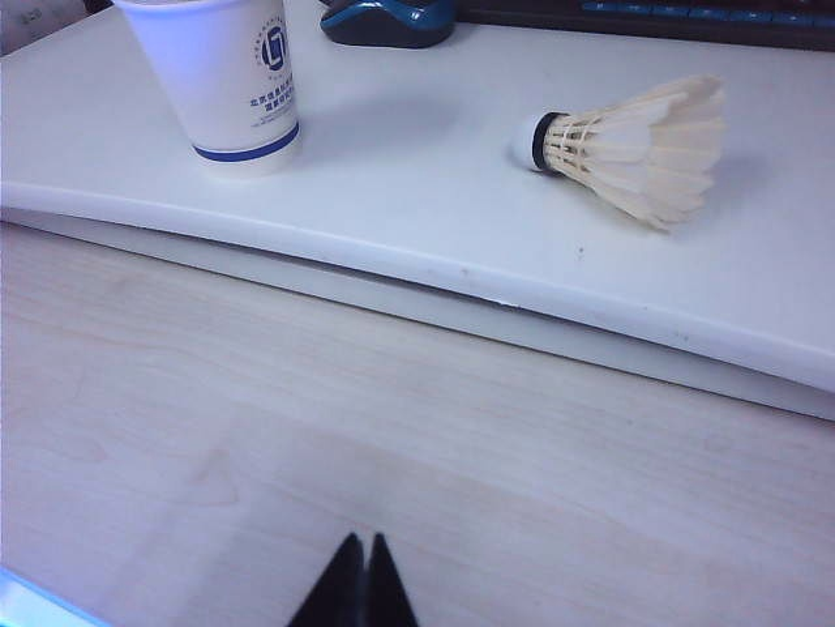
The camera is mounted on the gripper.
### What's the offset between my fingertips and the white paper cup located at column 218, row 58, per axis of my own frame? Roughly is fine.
8 cm left, 4 cm up, 21 cm forward.

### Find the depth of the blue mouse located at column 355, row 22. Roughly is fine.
Approx. 41 cm.

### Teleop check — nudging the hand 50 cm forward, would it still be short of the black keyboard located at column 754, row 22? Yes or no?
No.

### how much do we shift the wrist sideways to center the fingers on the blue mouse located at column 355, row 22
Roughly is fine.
5 cm left.

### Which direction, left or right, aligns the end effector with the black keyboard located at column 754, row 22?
Right.

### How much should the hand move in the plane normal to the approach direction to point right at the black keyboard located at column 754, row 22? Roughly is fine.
20 cm right, 4 cm up.

